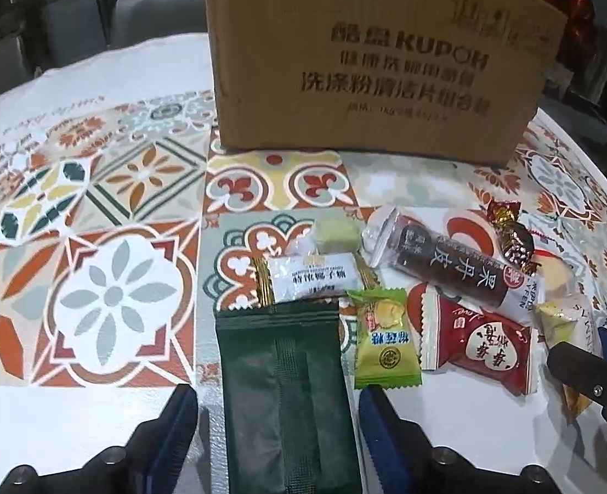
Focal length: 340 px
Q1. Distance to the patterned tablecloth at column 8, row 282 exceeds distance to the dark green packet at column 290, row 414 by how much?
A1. 39 mm

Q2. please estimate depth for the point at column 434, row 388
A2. 131 mm

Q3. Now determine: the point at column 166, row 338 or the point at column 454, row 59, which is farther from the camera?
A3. the point at column 454, row 59

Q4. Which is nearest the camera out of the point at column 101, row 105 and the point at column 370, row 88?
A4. the point at column 370, row 88

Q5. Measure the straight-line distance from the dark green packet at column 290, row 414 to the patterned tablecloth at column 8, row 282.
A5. 190 mm

